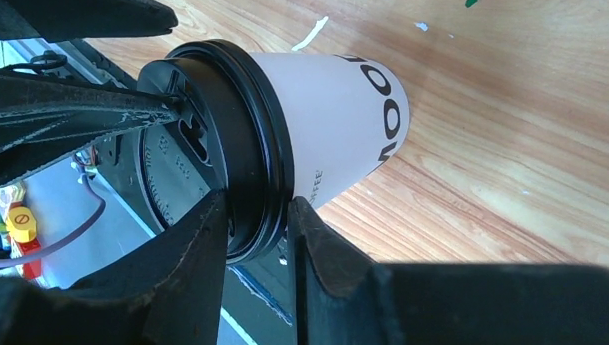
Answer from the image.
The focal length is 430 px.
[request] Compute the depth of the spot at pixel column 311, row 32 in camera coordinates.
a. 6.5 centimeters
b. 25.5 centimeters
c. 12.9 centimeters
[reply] b
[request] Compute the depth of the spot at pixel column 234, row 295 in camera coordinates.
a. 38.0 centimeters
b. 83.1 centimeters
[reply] a
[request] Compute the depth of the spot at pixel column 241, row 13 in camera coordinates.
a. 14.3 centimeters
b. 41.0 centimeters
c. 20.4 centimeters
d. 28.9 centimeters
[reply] d
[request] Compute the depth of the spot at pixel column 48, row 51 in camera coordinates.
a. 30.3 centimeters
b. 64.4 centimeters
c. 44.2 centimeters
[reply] c
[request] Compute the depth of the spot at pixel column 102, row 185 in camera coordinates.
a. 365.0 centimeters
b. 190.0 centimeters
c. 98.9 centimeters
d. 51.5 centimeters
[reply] d
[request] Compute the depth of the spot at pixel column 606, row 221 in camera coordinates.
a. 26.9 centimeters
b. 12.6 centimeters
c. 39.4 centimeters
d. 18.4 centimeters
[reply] d
